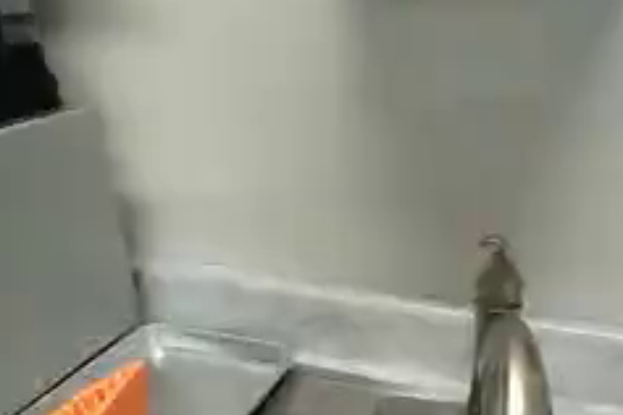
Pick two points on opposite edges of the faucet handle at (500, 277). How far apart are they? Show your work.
Actual size: about 7.2 cm
Edges: (497, 312), (504, 239)
Apparent size = sqrt((504 - 497)^2 + (312 - 239)^2) = 73 px
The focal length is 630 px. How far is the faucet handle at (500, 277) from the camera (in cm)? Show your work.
Depth = focal length * actual size / apparent size = 630 * 7.2 / 73 = 62.1 cm
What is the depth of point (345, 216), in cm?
76.1
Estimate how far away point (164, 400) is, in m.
0.702
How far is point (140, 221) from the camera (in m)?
0.857
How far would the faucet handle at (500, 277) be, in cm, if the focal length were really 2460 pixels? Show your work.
Depth = focal length * actual size / apparent size = 2460 * 7.2 / 73 = 242.6 cm
